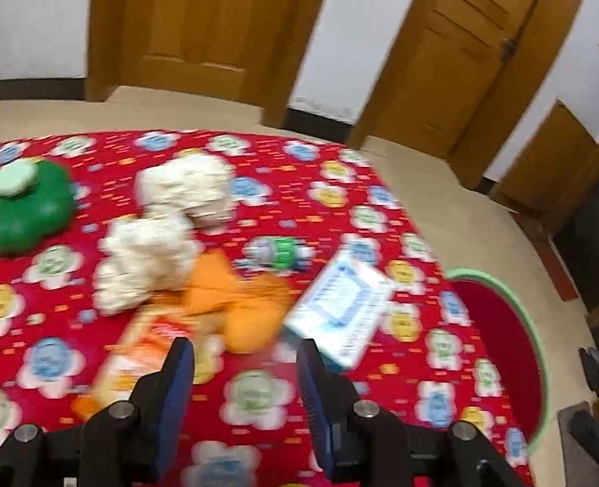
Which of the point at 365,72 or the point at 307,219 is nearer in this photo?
the point at 307,219

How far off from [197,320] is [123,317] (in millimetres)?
49

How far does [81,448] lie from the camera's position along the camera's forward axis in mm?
51

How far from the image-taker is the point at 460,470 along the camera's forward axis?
54 mm

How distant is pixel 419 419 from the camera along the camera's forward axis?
0.651 ft

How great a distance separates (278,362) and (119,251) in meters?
0.117

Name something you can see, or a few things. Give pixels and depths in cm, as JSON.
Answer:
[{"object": "box", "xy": [338, 315], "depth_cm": 21.0}]

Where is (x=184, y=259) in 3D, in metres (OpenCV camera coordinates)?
(-0.066, 0.009, 0.183)

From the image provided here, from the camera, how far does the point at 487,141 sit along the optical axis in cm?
179.7

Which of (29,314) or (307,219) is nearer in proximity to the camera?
(29,314)

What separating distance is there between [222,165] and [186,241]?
7.6cm

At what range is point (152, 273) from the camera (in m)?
0.167

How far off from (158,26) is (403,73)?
1287mm

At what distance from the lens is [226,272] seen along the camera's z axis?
0.201m

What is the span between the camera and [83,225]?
20.9 cm

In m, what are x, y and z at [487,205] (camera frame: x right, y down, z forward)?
(1.256, -0.260, 1.946)

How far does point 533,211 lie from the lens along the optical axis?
216.0 cm

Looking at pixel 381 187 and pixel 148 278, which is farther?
pixel 381 187
